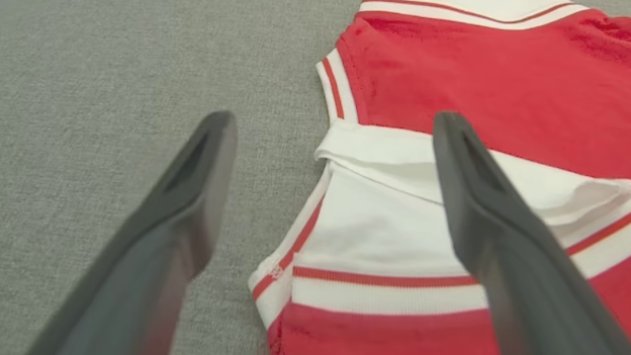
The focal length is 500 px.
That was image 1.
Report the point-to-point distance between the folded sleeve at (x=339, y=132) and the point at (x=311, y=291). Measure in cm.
7.9 centimetres
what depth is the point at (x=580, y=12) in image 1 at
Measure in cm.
30.5 centimetres
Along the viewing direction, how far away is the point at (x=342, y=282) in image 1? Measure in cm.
18.8 centimetres
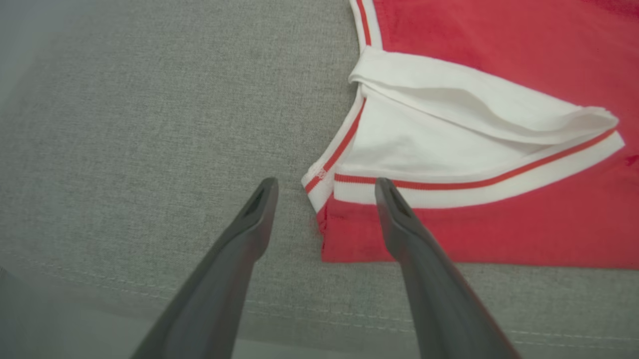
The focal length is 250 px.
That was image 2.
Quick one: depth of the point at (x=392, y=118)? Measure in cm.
12.5 centimetres
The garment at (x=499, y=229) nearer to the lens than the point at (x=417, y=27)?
yes
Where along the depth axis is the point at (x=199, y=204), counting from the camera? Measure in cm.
13.7 centimetres
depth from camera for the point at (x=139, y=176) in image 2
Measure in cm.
14.0 centimetres
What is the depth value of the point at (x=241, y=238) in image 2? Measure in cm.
7.4 centimetres
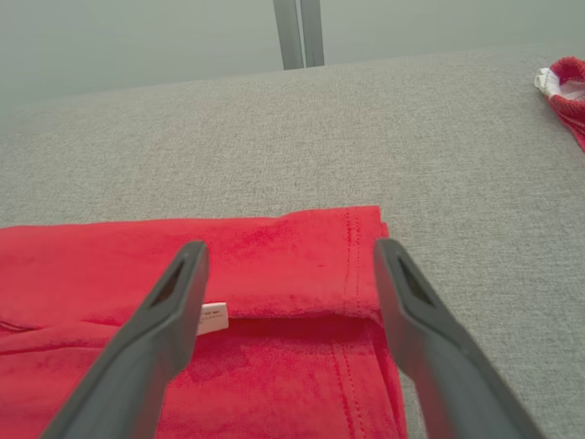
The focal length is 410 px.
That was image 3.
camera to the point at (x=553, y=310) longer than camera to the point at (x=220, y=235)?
no
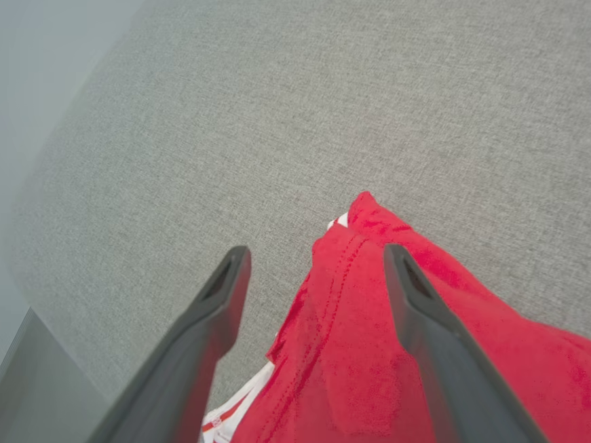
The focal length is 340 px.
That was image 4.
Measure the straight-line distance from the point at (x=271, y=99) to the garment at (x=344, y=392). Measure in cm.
20.4 centimetres
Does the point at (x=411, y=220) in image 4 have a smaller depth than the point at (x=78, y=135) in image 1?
yes
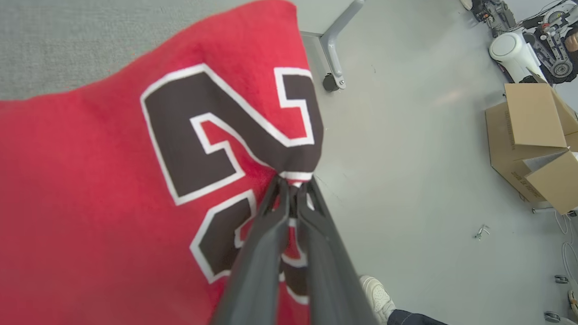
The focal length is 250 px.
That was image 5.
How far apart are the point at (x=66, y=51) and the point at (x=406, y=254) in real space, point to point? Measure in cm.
94.1 centimetres
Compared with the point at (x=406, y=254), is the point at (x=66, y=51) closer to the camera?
yes
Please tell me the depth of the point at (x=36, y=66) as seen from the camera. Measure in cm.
17.6 centimetres
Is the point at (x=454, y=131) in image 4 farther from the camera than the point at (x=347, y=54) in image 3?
no
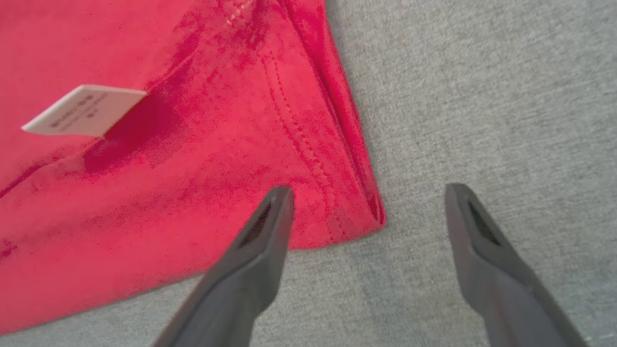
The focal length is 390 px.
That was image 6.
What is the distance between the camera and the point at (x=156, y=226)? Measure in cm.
17.4 centimetres
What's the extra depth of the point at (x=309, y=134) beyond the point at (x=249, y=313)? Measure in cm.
5.3 centimetres
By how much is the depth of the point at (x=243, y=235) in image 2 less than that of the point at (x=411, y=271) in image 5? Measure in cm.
75.7 centimetres
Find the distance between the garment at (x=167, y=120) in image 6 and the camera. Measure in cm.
16.5 centimetres
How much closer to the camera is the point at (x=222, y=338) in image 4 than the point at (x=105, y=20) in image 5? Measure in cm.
13.4 centimetres
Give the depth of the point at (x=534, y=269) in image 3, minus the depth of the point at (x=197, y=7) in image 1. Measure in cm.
-12.8 centimetres
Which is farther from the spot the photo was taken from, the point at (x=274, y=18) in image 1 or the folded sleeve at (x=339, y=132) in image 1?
the point at (x=274, y=18) in image 1
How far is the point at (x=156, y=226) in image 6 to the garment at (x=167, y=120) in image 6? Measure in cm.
4.6 centimetres
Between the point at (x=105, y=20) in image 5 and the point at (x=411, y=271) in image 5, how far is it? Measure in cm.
96.3 centimetres
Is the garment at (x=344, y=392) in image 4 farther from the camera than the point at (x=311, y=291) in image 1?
no
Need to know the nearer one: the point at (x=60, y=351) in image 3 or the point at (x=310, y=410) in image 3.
the point at (x=310, y=410) in image 3
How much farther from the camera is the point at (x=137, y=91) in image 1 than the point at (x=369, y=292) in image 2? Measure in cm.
14.2 centimetres
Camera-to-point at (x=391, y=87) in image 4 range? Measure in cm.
21.6 centimetres
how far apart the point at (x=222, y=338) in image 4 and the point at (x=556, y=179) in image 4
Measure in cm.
17.5 centimetres
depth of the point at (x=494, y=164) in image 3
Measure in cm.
26.6 centimetres
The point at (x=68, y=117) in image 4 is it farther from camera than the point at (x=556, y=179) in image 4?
yes
